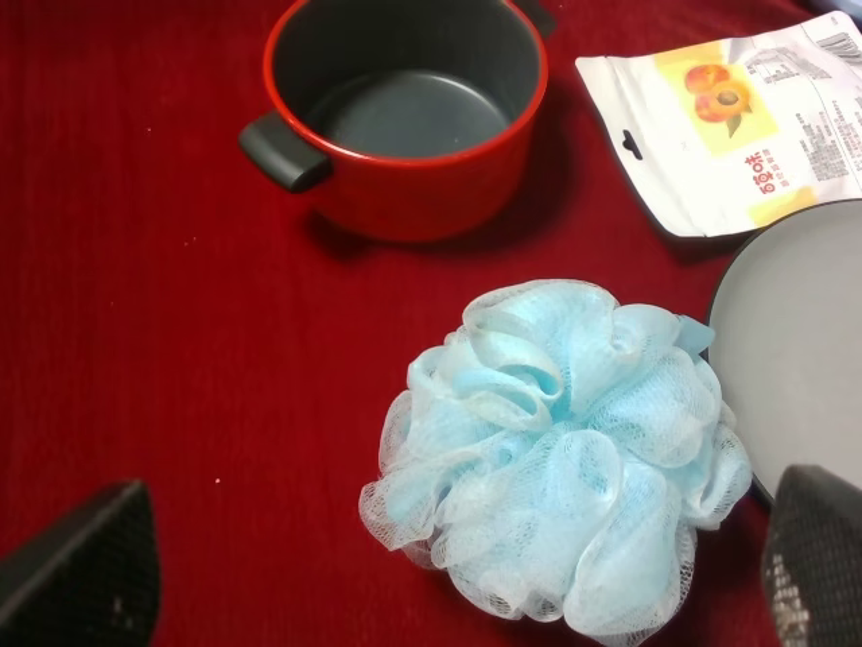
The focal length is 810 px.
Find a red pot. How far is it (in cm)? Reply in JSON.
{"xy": [416, 190], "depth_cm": 40.6}
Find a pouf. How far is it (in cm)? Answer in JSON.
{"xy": [560, 458], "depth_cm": 27.9}
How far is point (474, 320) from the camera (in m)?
0.30
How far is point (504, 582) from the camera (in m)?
0.27
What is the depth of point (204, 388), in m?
0.40
